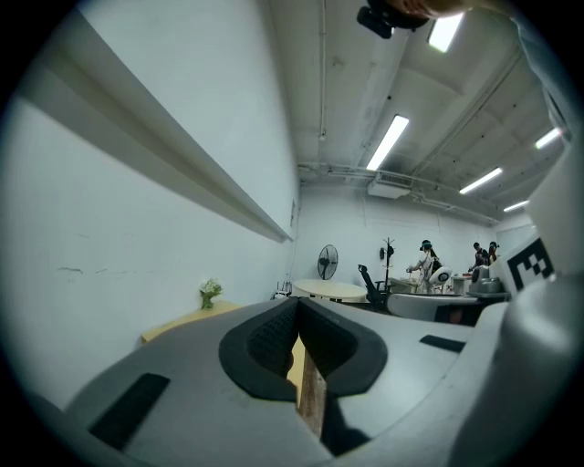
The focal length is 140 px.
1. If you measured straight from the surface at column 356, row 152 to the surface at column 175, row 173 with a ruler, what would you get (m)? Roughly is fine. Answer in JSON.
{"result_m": 2.9}
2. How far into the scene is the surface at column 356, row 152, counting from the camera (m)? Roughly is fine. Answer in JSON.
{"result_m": 2.3}
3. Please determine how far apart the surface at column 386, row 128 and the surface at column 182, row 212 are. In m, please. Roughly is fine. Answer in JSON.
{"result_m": 2.8}
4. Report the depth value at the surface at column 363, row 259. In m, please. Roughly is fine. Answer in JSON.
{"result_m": 3.3}
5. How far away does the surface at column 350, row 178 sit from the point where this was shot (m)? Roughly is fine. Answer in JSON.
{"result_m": 3.3}
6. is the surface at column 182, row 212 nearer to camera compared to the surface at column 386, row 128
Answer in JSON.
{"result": true}
